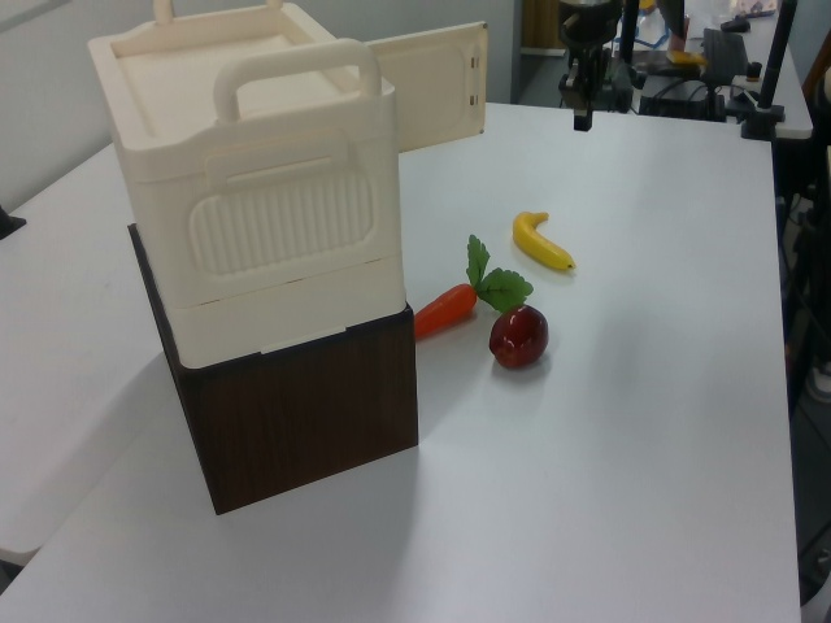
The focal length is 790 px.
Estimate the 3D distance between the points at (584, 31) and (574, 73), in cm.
5.2
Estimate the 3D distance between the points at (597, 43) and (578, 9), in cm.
4.8
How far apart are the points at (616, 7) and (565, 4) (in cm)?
6.3
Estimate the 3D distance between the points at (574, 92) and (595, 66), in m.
0.045
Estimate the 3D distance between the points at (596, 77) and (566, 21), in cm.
9.8
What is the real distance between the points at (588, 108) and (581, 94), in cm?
5.6
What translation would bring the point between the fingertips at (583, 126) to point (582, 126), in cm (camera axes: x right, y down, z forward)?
-0.5, 0.4, -1.6
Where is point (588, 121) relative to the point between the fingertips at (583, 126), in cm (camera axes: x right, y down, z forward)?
0.3, -0.3, -1.9
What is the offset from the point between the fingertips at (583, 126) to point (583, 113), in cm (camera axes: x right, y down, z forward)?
-0.6, -1.1, -3.0
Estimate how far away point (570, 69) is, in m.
1.013
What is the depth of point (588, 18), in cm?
97.0
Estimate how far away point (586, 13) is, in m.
0.967
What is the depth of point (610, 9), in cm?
97.0
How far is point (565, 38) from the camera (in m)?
1.002
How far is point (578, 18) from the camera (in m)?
0.981
